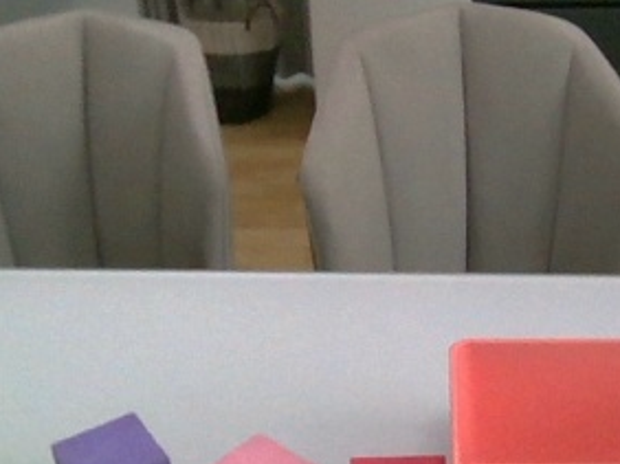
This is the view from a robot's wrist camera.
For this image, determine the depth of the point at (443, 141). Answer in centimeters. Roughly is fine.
111 cm, roughly.

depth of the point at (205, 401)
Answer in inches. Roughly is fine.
Somewhere near 28 in.

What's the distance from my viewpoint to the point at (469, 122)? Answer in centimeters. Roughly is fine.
The camera is 111 cm from the point at (469, 122).

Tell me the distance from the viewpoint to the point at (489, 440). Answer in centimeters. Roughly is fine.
59 cm or so.

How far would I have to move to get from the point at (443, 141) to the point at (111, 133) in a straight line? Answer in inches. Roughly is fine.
About 17 in, straight-line.

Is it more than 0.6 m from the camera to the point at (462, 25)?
yes

